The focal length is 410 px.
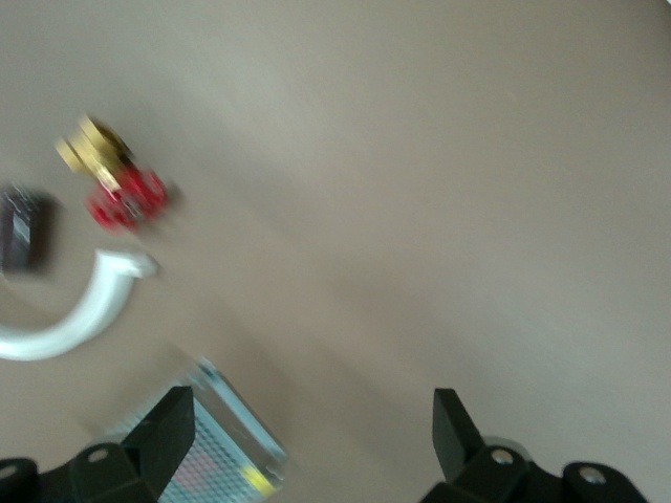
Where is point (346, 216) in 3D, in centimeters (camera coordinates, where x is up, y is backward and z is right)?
(3.0, -30.4, 0.6)

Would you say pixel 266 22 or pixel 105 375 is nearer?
pixel 266 22

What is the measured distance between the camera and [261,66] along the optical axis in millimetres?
291

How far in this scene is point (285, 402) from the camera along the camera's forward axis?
328mm

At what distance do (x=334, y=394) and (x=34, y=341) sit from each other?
234 mm

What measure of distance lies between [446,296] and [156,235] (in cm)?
22.7

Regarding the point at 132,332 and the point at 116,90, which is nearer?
the point at 116,90

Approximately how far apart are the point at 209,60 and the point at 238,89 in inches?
1.16

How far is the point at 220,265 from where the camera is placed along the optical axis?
31.3 centimetres

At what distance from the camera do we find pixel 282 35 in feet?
0.94

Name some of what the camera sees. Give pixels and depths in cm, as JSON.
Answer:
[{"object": "dark block", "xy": [22, 232], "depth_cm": 29.5}, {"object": "red valve", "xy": [114, 189], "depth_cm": 26.8}]

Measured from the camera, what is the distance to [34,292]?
0.32 metres

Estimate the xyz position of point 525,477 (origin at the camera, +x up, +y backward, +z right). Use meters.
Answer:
(-0.054, -0.097, 0.045)

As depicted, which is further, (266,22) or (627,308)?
(627,308)

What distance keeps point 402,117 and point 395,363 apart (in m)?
0.19

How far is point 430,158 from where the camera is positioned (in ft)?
0.97

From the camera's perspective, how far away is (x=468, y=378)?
1.049 ft

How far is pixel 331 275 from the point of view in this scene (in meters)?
0.31
